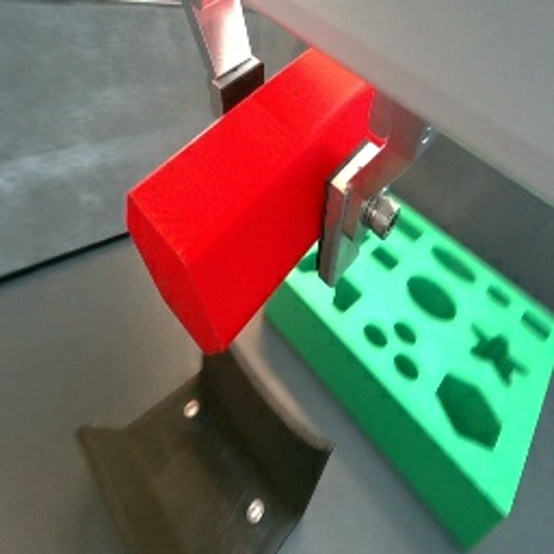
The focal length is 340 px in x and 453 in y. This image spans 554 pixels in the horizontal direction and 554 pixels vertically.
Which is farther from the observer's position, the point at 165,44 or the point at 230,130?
the point at 165,44

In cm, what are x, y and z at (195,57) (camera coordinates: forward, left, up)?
(46.3, 10.3, 22.8)

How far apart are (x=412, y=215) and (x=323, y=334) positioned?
0.733 feet

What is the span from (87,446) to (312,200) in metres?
0.18

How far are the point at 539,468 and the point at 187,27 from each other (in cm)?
55.5

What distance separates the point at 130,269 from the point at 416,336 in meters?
0.29

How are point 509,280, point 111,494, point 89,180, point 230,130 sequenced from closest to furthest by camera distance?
point 230,130, point 111,494, point 89,180, point 509,280

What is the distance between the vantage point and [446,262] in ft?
1.33

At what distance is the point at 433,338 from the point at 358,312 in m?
0.07

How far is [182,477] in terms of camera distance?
0.774 feet

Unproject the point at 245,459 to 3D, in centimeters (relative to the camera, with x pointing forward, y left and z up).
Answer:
(25.2, 1.9, -10.3)

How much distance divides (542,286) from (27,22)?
2.165 ft

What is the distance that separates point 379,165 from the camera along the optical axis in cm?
12.0

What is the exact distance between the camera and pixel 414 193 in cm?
54.8

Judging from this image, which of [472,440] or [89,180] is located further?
[89,180]

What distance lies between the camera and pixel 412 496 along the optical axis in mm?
268

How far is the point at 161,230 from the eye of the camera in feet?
0.36

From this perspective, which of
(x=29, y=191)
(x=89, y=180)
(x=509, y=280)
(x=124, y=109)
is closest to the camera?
(x=29, y=191)

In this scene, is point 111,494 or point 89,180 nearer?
point 111,494

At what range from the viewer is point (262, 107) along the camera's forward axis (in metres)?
0.13

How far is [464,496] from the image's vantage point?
0.780 feet

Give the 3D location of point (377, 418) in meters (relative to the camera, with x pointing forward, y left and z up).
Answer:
(0.279, -0.089, -0.088)

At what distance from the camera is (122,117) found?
39.0 cm
